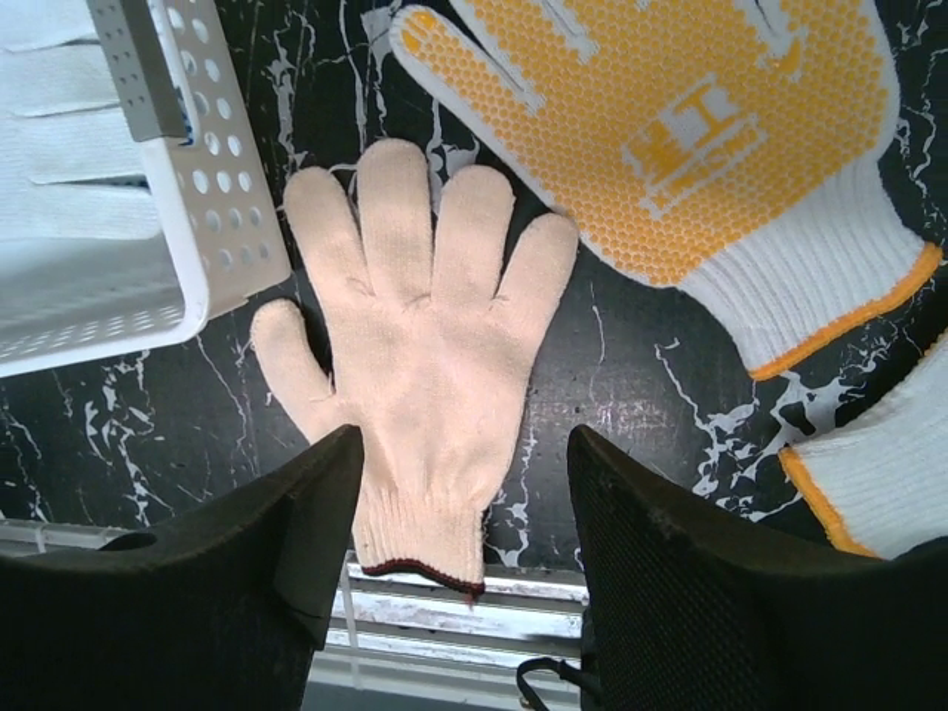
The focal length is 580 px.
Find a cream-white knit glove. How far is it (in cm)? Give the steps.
Position in the image: (436, 341)
Edge pixels: (254, 320), (524, 395)
Span in pixels = √((524 − 254)² + (395 − 320)²) = 280 px
True span ≈ 13.6 cm
Distance = focal length × true span ÷ span in pixels = 580 × 13.6 ÷ 280 = 28.2 cm
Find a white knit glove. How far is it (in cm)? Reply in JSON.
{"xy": [870, 477], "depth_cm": 23.6}
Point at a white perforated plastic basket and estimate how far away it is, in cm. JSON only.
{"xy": [83, 299], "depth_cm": 30.4}
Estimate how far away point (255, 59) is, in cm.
25.0
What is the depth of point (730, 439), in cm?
25.8
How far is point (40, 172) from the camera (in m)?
0.258
